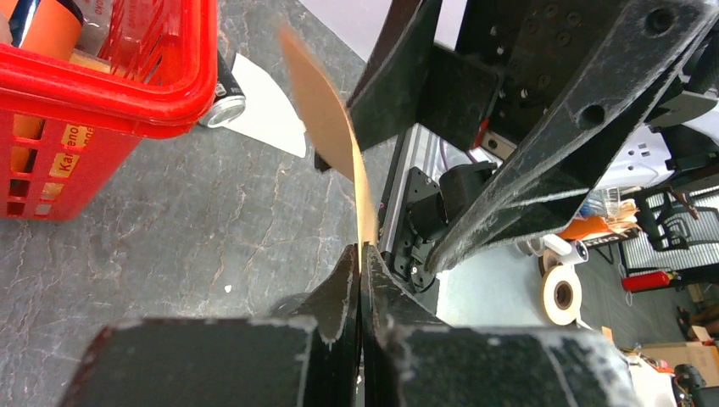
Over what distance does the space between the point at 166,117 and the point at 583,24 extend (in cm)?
16.3

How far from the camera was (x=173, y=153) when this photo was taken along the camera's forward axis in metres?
0.37

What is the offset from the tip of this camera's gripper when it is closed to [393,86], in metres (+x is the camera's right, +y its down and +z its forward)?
(0.016, -0.080, 0.040)

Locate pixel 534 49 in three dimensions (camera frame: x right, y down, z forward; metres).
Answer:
(0.075, -0.069, 0.161)

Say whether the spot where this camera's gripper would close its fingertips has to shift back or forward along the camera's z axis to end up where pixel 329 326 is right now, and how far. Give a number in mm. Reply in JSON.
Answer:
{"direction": "back", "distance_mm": 80}

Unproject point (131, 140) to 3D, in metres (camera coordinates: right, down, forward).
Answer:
(-0.111, -0.030, 0.173)

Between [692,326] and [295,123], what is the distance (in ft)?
16.40

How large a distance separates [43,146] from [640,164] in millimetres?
525

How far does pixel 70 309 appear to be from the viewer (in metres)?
0.28

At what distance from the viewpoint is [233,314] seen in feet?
1.17

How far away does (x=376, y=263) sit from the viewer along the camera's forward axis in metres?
0.12

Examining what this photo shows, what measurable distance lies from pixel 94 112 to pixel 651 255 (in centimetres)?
451.2

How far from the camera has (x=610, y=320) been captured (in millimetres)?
2997

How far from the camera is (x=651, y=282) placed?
349.7cm

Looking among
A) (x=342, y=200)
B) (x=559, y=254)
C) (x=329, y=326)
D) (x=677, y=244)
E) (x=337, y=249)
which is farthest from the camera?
(x=677, y=244)

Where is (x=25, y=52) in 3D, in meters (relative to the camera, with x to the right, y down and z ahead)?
(-0.100, -0.045, 0.107)

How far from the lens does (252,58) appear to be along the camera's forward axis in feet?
1.59

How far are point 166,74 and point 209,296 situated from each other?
244 mm

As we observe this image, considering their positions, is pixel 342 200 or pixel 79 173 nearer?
pixel 79 173

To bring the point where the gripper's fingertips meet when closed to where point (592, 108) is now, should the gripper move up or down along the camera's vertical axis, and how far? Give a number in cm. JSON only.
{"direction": "up", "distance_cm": 5.2}

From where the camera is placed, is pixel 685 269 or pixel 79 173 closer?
pixel 79 173

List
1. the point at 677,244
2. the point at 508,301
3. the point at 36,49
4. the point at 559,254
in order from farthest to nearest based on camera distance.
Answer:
1. the point at 677,244
2. the point at 559,254
3. the point at 508,301
4. the point at 36,49

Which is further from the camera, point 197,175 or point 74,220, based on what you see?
point 197,175

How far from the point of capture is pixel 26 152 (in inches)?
6.90

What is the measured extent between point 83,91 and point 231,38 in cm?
41.0

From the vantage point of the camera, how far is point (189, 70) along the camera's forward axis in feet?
0.46

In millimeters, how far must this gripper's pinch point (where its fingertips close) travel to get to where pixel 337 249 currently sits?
322
